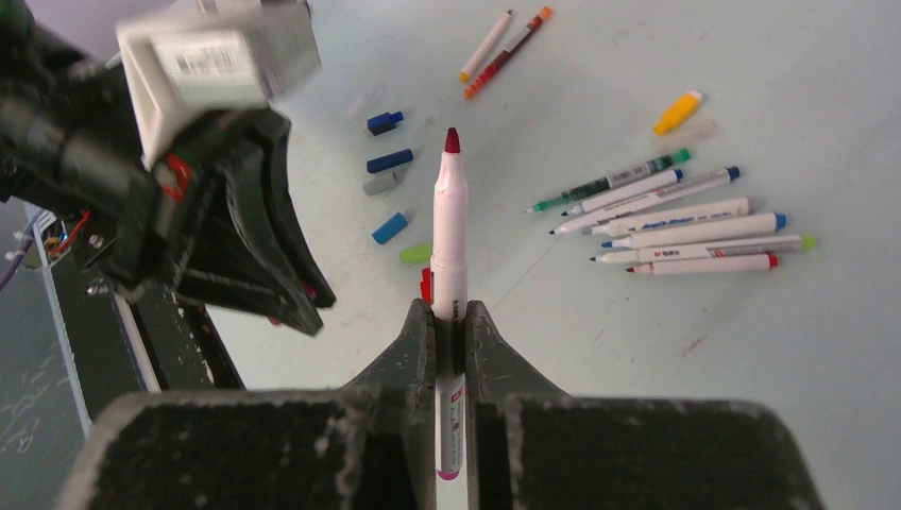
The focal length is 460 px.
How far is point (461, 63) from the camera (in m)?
0.43
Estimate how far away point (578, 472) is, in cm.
3.1
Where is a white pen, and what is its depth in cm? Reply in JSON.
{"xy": [452, 190], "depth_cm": 11.0}
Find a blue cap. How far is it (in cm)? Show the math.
Pixel: (395, 223)
Edge pixels: (375, 241), (404, 217)
Size in pixels = √((404 − 375)² + (241 − 217)²) = 38 px
Actual size ≈ 3.1 cm
Depth = focal length × actual size / size in pixels = 460 × 3.1 / 38 = 37.5 cm
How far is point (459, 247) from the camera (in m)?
0.12
